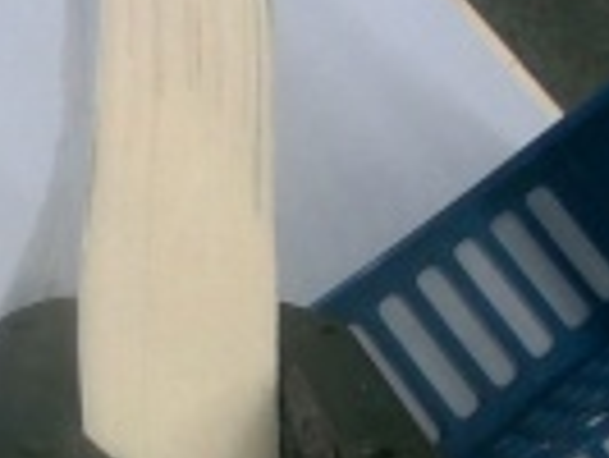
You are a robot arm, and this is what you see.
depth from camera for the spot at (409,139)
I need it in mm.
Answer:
~468mm
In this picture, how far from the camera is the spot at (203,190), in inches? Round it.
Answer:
~4in
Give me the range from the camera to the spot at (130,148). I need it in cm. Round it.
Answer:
~11cm
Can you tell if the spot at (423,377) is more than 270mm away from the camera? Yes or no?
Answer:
yes
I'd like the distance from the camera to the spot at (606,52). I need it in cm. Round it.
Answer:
~148cm
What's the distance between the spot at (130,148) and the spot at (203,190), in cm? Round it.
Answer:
~1cm
